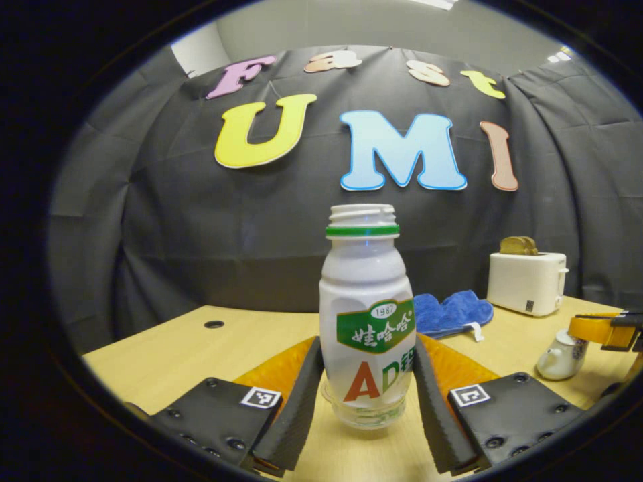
Input: Depth estimate for pixel x=261, y=266, please.
A. 60 cm B. 31 cm
Output: A
Input: Has pixel x=474, y=261 got more than 100 cm of space between it and the camera?
A. No B. Yes
Output: A
Input: What's the camera depth reading for pixel x=329, y=109?
A. 59 cm B. 117 cm
Output: A
Input: What depth does the camera see pixel x=376, y=124 at?
A. 99 cm B. 56 cm C. 174 cm
Output: B
Input: Pixel x=518, y=136 — depth?
A. 99 cm B. 14 cm C. 51 cm D. 27 cm
Output: C
Input: How far does pixel x=422, y=308 lie from the point of view of this shot?
A. 43 cm B. 30 cm
Output: A
Input: Pixel x=254, y=203 — depth?
A. 23 cm B. 60 cm C. 15 cm D. 37 cm
Output: B
